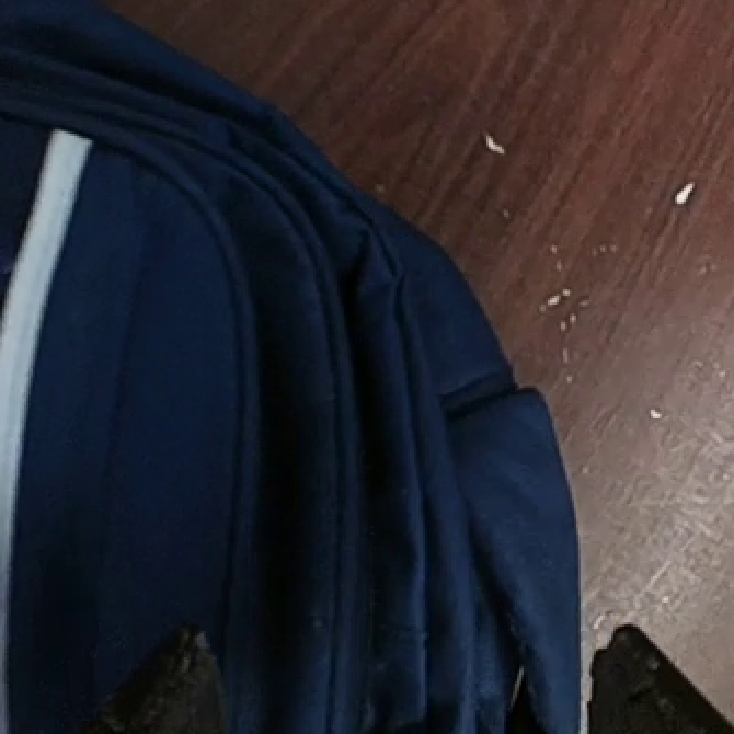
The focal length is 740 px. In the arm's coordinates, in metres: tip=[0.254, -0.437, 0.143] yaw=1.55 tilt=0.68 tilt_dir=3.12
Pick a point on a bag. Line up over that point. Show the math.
Bag: pixel (64, 371)
Spot straight below the gripper: (404, 589)
Error right in the picture: about -0.077 m
Error up in the picture: about 0.046 m
Picture right, in the arm's axes = (cos(yaw), sin(yaw)) = (cos(1.55), sin(1.55)) = (0.021, 1.000)
Picture up, in the arm's axes = (-sin(yaw), cos(yaw)) = (-1.000, 0.021)
Move = error right * picture right + error up * picture up = -0.077 * (0.021, 1.000) + 0.046 * (-1.000, 0.021) = (-0.048, -0.076) m
Goal = tip + move = (0.254, -0.437) + (-0.048, -0.076) = (0.206, -0.513) m
Distance to move = sqrt((-0.048)^2 + (-0.076)^2) = 0.090 m
Lined up already (within 0.02 m)? 0.090 >= 0.02, so no
